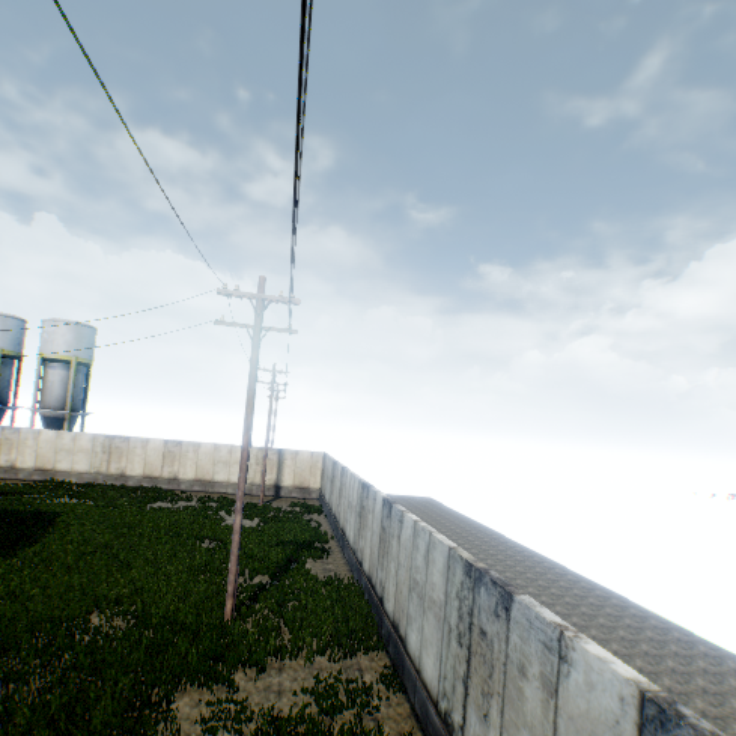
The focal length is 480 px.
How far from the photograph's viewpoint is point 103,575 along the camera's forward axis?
1514cm

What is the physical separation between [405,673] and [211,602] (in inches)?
261

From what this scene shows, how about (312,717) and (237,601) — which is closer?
(312,717)

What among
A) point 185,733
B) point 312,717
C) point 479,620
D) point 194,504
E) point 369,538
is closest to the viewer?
point 479,620

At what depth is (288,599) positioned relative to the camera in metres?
14.9

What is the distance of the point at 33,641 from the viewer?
33.5 feet

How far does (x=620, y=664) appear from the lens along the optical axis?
4471mm

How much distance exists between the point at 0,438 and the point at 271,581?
93.7ft

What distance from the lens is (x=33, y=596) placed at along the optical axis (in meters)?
13.2

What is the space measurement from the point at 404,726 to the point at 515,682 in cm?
458

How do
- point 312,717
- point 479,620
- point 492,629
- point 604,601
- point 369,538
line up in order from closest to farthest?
point 492,629 → point 479,620 → point 312,717 → point 369,538 → point 604,601

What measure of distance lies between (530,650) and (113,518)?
23.6 metres

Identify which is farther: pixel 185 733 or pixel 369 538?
pixel 369 538

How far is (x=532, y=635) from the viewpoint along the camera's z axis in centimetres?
574

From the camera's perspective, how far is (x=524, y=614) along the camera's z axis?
597 centimetres

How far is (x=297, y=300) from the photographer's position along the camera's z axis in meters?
14.0

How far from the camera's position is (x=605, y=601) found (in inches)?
721

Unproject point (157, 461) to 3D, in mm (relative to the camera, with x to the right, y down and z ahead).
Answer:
(-15674, 7147, 35068)

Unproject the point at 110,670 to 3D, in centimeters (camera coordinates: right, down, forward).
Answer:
(-543, 642, 956)

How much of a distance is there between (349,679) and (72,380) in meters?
39.0

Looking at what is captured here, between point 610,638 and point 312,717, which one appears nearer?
point 312,717

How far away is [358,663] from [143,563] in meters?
8.89

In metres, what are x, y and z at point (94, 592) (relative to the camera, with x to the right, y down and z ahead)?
(-8.31, 6.87, 13.93)
